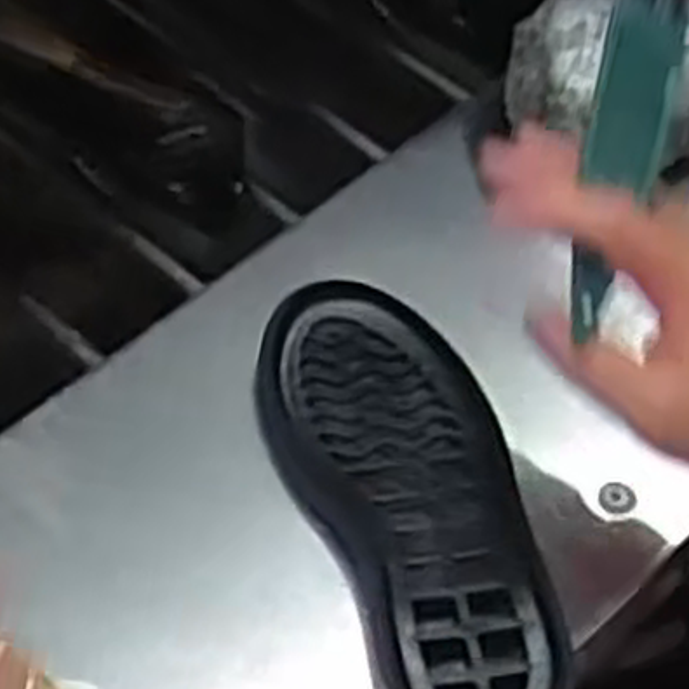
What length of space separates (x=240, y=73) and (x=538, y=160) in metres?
0.629

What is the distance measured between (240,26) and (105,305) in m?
0.229

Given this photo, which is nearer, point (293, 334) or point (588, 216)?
point (588, 216)

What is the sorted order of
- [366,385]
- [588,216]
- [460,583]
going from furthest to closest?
1. [366,385]
2. [460,583]
3. [588,216]

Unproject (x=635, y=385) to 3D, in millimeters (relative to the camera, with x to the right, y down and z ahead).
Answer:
(101, 14, 475)

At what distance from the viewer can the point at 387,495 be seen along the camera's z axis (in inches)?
22.13

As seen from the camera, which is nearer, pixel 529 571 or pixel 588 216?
pixel 588 216

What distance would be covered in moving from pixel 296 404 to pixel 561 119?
7.57 inches

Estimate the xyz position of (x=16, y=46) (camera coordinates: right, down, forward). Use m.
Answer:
(-0.166, -0.150, 0.729)

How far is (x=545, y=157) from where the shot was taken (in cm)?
49.5

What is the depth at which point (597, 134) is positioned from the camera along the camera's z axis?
1.575 ft

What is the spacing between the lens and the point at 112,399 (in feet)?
2.019

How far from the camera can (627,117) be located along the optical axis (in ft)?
1.590

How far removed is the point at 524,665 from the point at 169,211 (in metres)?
0.324

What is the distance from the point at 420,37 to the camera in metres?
0.809

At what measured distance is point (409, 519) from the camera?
55.3 cm

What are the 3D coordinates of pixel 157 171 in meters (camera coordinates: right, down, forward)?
(-0.093, -0.085, 0.706)

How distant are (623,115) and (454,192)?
21.7cm

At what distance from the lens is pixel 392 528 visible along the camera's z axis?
0.551 meters

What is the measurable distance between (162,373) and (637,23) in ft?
0.854

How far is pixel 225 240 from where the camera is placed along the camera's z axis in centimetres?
72.0

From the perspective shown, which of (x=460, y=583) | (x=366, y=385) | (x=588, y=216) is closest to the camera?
(x=588, y=216)
